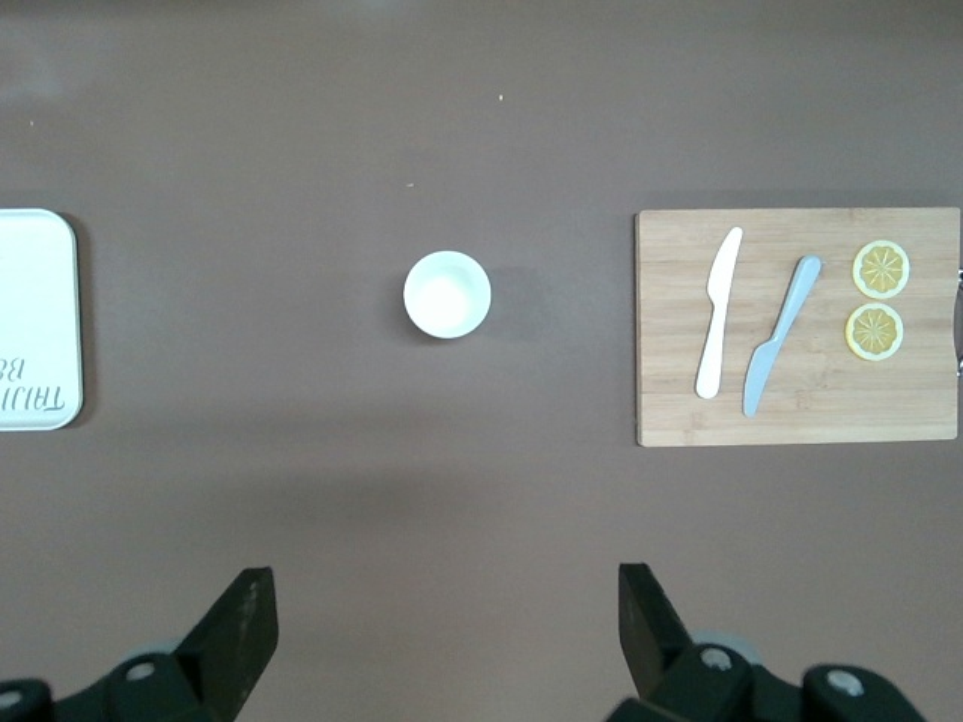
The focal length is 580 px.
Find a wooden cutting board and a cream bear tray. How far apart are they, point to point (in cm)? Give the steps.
Wooden cutting board: at (796, 327), depth ≈ 58.4 cm
Cream bear tray: at (32, 321), depth ≈ 58.6 cm
Difference across the image ≈ 77.4 cm
Depth difference = 58.6 - 58.4 = 0.2 cm
Distance = sqrt(difference across the image^2 + depth difference^2) = sqrt(77.4^2 + 0.2^2) = 77.4 cm
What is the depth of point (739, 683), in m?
0.10
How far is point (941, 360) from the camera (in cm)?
58.7
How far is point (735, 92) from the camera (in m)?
0.59
